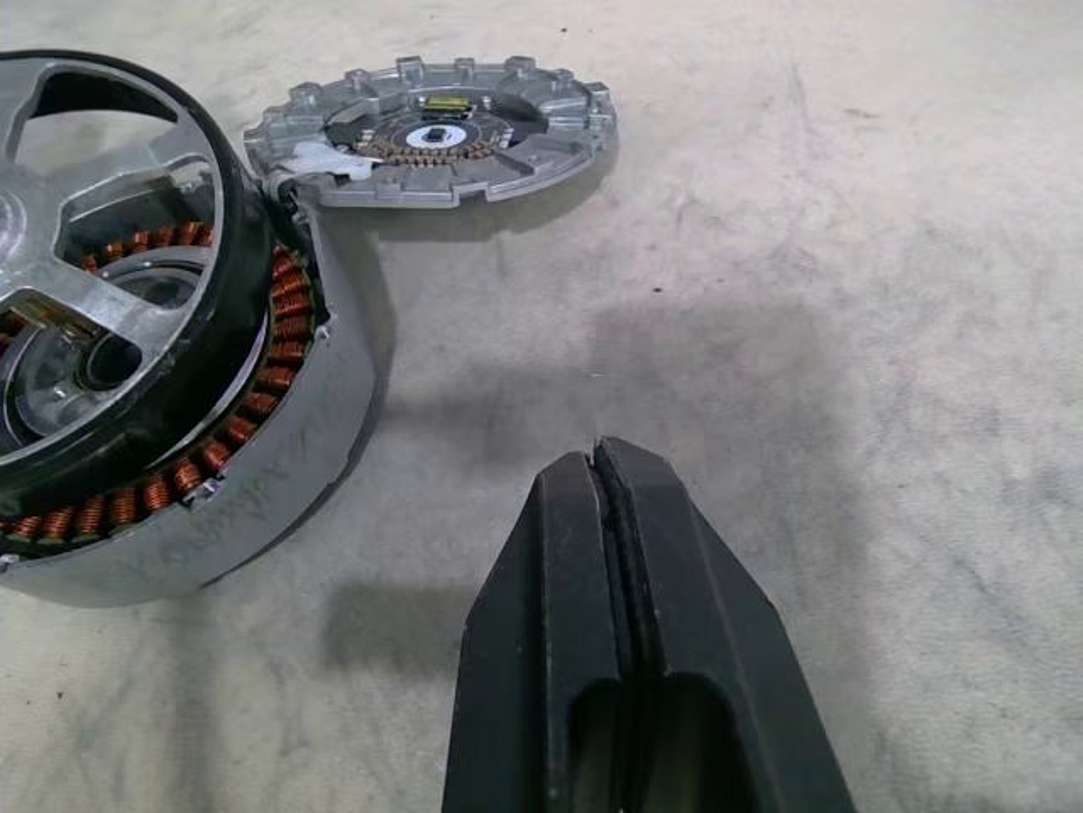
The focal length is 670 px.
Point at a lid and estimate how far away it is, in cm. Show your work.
Position in the image: (415, 134)
Opposite edges: (246, 132), (615, 132)
Size in pixels = 615 - 246 = 369 px
Real size ≈ 9.0 cm
Distance from the camera = focal length × real size / size in pixels = 670 × 9.0 / 369 = 16.3 cm
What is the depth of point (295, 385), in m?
0.114
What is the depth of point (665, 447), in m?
0.131
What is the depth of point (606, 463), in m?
0.086
